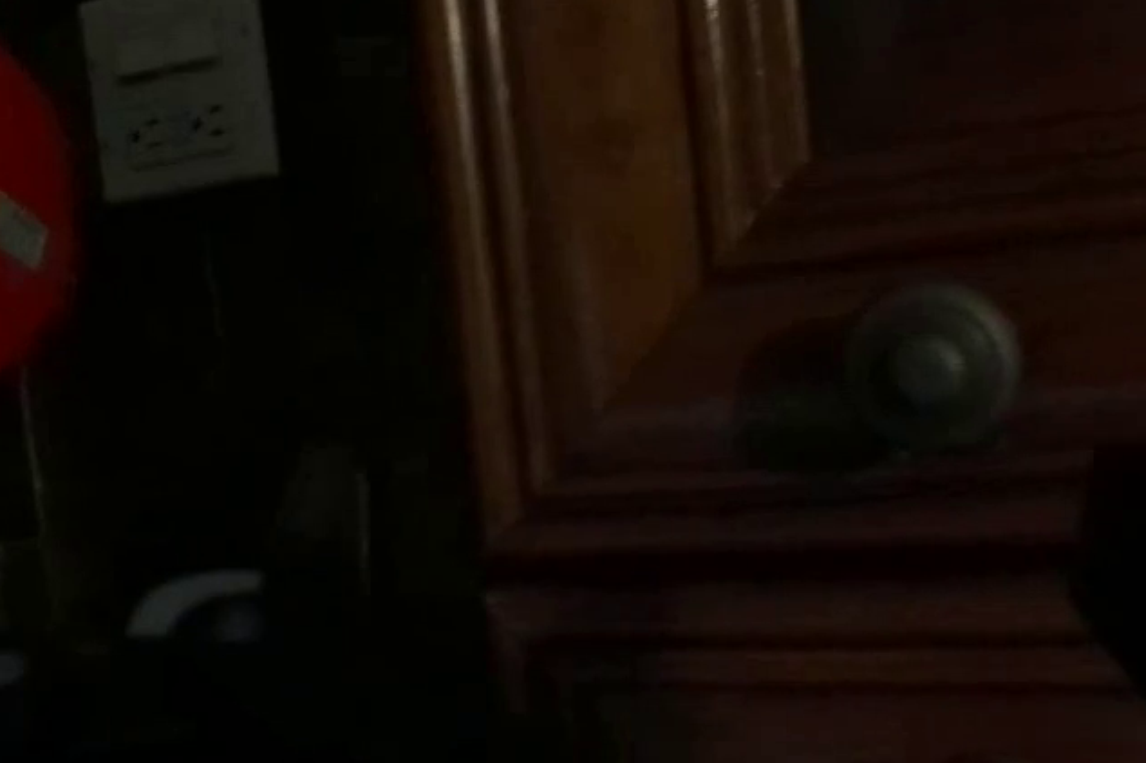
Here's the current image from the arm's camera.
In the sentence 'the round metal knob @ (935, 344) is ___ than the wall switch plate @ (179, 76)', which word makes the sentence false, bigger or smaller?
bigger
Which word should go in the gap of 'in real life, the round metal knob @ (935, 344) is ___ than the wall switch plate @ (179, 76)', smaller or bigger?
smaller
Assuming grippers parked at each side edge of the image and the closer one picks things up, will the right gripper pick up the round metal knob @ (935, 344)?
yes
